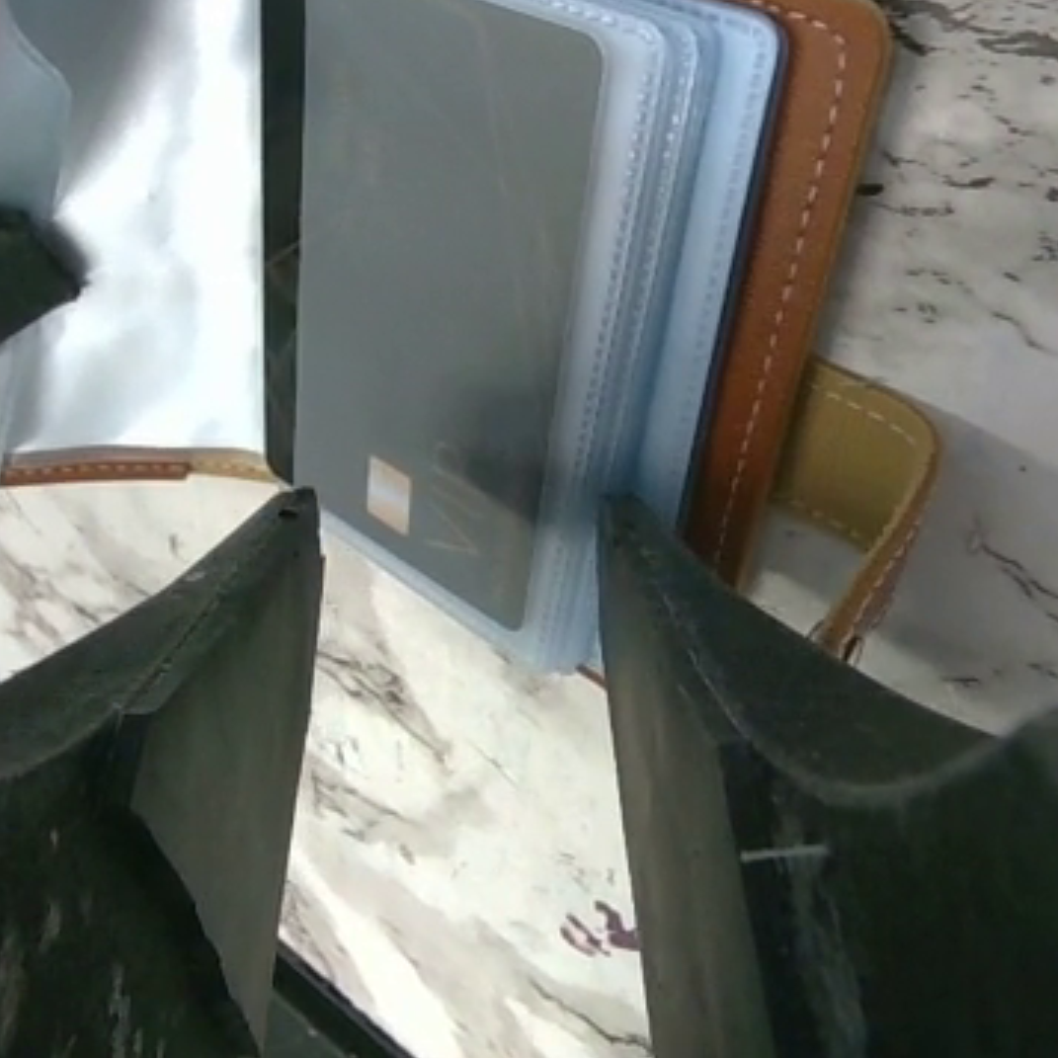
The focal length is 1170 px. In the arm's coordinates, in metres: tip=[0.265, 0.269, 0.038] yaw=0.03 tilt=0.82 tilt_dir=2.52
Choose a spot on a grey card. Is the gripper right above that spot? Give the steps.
Grey card: pixel (448, 105)
Spot straight below the gripper: (497, 494)
Error right in the image ≈ -0.005 m
Error up in the image ≈ 0.051 m
Image right, in the arm's axes = (cos(yaw), sin(yaw)) = (cos(0.03), sin(0.03)) = (1.000, 0.030)
Image up, in the arm's axes = (-sin(yaw), cos(yaw)) = (-0.030, 1.000)
Move = error right × image right + error up × image up = -0.005 × (1.000, 0.030) + 0.051 × (-0.030, 1.000) = (-0.007, 0.051) m
Target = tip + move = (0.265, 0.269) + (-0.007, 0.051) = (0.258, 0.320) m
Length of the move = √((-0.007)² + 0.051²) = 0.051 m
Lined up (within 0.02 m)? 0.051 ≥ 0.02, so no
